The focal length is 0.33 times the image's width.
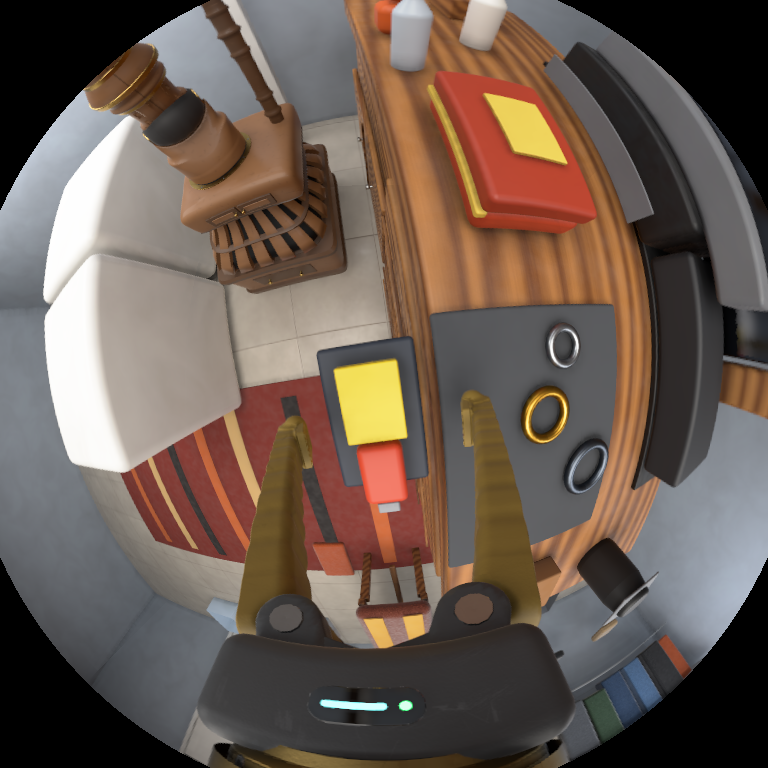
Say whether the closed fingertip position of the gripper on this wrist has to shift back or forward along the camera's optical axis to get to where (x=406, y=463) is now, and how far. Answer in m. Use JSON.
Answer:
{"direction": "forward", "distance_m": 0.039}

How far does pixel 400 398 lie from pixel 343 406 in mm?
55

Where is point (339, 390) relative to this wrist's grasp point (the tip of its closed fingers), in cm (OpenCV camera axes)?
(-4.2, -3.1, 0.5)

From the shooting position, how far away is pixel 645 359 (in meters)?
0.260

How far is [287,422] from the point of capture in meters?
0.213

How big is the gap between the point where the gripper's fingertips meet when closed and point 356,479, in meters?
0.089

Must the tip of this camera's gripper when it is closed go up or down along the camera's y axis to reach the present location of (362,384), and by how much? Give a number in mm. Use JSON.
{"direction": "up", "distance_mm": 36}

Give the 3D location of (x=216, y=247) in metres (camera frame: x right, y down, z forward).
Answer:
(-0.595, -0.485, 0.673)

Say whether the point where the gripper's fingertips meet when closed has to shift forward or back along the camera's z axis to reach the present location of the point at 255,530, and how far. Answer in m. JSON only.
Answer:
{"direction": "back", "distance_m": 0.150}

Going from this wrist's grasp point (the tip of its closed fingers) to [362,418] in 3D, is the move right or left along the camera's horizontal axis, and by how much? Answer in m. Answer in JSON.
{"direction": "left", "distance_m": 0.021}

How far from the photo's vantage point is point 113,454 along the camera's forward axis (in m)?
0.414

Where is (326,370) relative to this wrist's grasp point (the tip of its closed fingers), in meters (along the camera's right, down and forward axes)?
(-0.058, -0.051, 0.020)

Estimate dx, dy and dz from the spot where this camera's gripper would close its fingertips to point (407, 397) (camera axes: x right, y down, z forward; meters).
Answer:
(0.023, -0.023, 0.025)

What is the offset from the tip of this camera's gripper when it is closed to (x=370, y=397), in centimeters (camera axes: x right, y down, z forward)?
(-1.3, -2.4, 0.7)

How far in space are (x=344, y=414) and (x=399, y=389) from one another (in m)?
0.058

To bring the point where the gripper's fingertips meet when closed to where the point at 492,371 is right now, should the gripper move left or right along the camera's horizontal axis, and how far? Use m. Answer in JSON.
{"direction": "right", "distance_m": 0.116}

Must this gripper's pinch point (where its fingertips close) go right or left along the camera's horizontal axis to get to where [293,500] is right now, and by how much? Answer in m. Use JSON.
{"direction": "left", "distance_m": 0.044}

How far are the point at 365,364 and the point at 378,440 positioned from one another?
0.076 m

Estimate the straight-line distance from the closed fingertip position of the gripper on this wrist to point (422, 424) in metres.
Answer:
0.051

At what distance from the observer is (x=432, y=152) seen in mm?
214
